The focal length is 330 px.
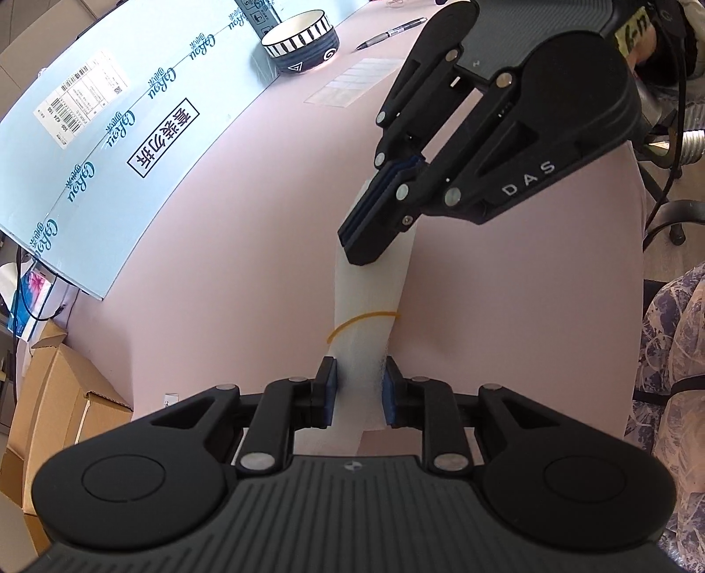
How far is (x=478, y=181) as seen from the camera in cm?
9.8

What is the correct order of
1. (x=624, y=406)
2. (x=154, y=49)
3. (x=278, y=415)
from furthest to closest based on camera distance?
(x=154, y=49), (x=624, y=406), (x=278, y=415)

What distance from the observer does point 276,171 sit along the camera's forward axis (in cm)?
31.6

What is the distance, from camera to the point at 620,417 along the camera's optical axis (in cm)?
11.4

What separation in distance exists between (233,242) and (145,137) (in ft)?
0.823

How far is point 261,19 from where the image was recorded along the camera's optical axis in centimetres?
44.7

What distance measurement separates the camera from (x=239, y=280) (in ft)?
0.845

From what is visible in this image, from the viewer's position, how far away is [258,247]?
267 mm

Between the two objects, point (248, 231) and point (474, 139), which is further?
point (248, 231)

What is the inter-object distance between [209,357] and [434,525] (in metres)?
0.224

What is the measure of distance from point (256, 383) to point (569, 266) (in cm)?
20.6

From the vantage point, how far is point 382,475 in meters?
0.054

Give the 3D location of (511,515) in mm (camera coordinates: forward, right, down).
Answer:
(40, 26, 37)

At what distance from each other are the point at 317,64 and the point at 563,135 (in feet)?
1.550

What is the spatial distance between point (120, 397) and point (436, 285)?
299 millimetres

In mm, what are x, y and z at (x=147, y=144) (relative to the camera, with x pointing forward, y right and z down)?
(361, -283, -197)

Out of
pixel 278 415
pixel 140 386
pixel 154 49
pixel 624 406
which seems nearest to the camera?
pixel 278 415

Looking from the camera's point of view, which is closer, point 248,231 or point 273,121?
point 248,231

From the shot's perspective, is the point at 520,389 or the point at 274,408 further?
the point at 520,389

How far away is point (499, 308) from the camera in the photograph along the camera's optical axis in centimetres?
16.8

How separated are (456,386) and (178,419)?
0.130 metres

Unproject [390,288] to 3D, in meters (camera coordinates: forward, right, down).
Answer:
(0.171, 0.019, 0.001)

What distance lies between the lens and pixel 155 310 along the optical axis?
290mm
